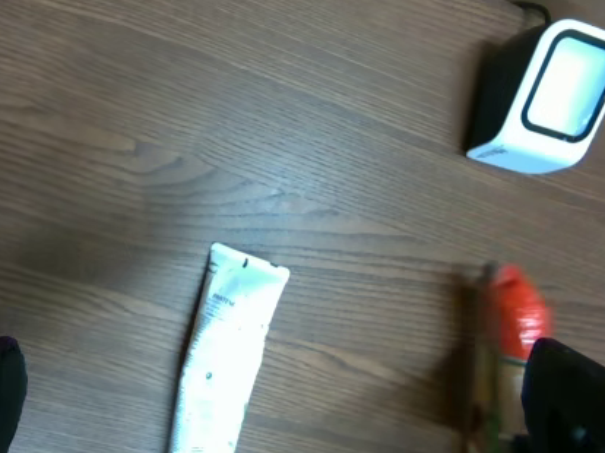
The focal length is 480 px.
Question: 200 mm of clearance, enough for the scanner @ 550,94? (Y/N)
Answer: Y

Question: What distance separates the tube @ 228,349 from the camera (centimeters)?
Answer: 37.6

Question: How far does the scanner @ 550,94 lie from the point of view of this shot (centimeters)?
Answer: 39.2

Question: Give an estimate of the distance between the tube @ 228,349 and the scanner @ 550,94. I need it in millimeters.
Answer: 338

